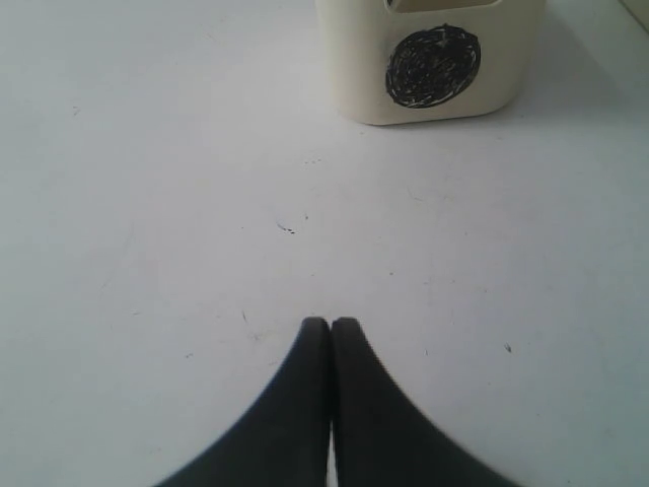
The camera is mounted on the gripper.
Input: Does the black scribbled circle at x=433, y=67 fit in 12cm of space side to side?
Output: yes
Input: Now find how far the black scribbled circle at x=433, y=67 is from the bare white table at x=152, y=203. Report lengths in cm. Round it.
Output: 22
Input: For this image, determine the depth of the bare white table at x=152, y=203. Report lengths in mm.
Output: 350
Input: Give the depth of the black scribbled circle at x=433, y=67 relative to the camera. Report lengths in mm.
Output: 352
